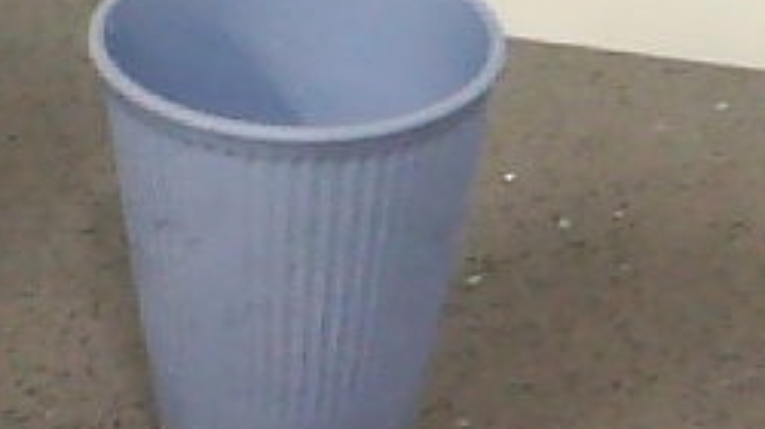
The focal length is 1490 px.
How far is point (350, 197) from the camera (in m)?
0.270
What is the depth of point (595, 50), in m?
0.528
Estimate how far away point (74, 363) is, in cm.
37.3
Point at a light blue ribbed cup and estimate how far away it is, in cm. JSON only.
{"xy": [298, 87], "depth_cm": 34.1}
